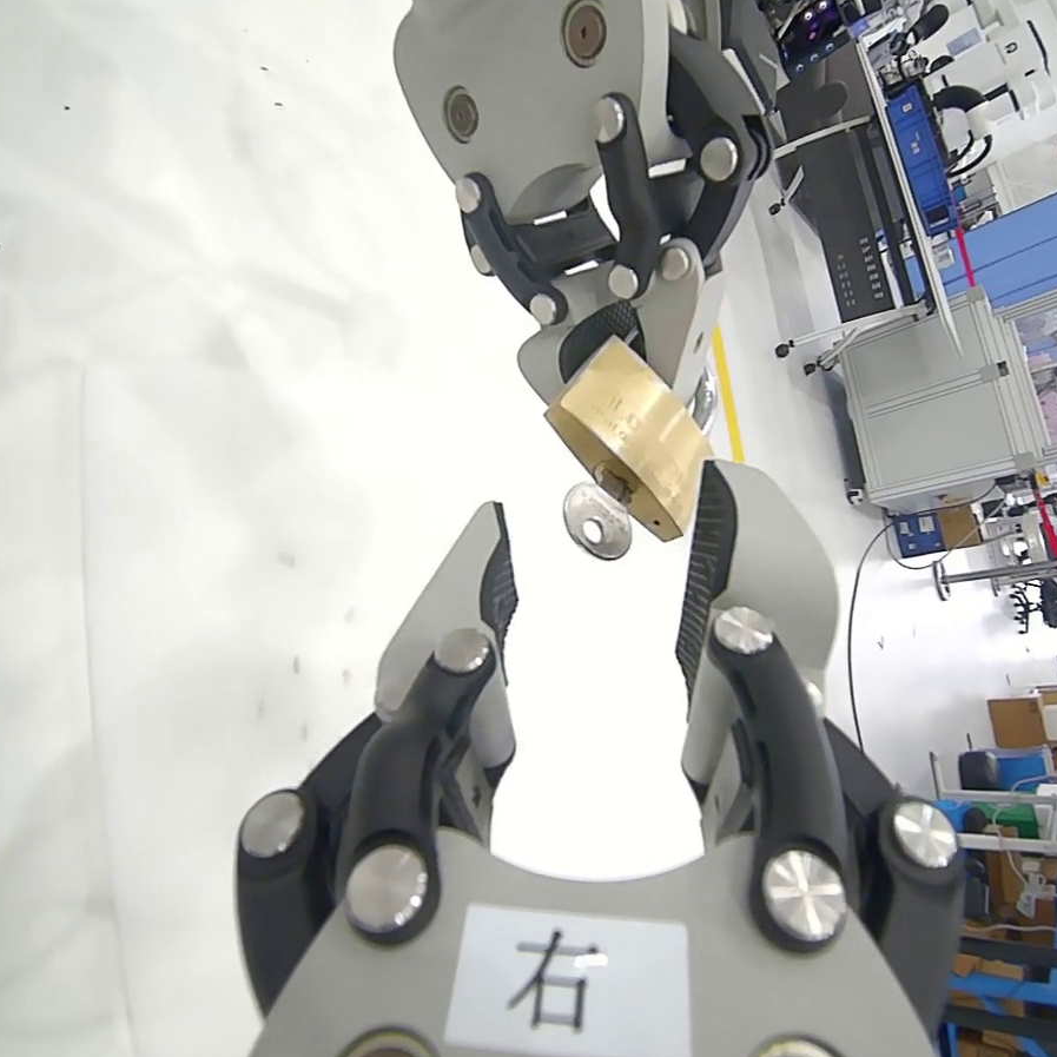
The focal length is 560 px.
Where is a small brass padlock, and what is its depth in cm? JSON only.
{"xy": [629, 431], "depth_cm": 13.7}
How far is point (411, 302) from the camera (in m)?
0.35
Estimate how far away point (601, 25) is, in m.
0.11
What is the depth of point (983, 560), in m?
4.58
